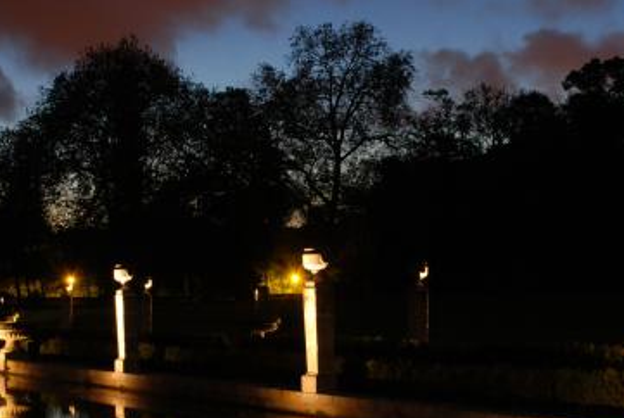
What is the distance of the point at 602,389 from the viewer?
52.5 feet

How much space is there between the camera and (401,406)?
16788mm

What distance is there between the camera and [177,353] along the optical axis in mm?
26178

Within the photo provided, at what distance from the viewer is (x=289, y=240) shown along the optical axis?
43020 millimetres

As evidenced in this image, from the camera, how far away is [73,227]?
39866mm

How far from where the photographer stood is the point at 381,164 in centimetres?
3979

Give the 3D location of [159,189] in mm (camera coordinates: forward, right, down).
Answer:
(38895, -4918, -641)

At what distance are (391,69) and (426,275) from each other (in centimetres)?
1587

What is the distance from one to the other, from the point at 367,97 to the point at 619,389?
2583 centimetres

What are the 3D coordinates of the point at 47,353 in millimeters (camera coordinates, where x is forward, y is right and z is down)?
(31570, -6998, 3816)

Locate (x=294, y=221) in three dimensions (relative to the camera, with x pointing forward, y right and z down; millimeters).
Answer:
(40805, -588, 442)

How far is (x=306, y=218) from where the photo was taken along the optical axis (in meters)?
40.3

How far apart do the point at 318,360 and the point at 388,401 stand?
205 cm

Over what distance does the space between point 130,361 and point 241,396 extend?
4636mm

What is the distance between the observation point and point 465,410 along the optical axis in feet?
51.7

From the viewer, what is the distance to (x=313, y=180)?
1586 inches
